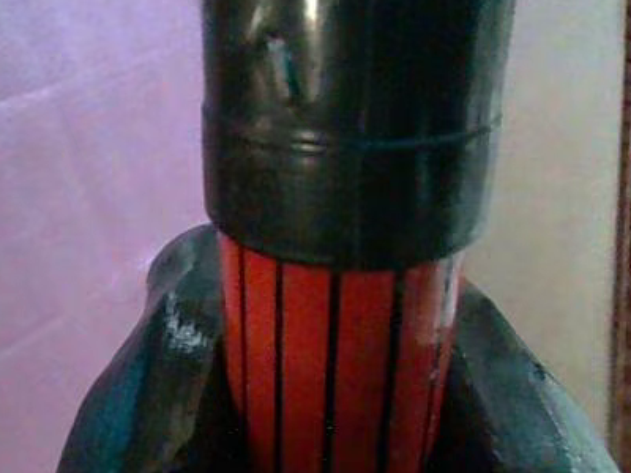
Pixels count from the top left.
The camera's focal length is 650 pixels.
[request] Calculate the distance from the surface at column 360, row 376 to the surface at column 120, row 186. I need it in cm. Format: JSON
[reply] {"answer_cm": 47.8}
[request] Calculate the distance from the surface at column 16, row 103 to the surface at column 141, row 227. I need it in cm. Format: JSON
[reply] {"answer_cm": 14.2}
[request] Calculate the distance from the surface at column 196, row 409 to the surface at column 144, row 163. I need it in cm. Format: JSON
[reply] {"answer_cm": 48.3}
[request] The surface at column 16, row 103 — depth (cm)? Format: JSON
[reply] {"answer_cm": 43.0}
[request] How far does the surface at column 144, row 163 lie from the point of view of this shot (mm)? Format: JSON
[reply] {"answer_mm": 516}
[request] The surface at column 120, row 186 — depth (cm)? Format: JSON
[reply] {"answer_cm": 50.3}
